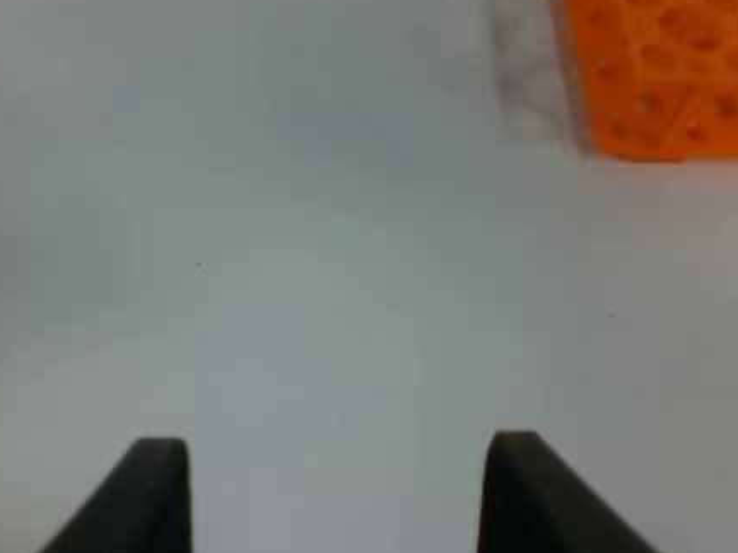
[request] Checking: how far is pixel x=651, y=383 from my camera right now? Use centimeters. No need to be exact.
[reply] Around 44 cm.
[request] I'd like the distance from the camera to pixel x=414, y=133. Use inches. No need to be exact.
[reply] Around 20 in.
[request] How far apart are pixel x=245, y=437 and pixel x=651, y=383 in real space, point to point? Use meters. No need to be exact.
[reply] Around 0.17 m.
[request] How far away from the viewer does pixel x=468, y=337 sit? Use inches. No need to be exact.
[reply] Around 17 in.
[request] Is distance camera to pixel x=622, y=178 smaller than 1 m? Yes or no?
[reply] Yes.
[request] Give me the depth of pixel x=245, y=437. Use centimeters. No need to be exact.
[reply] Around 40 cm.
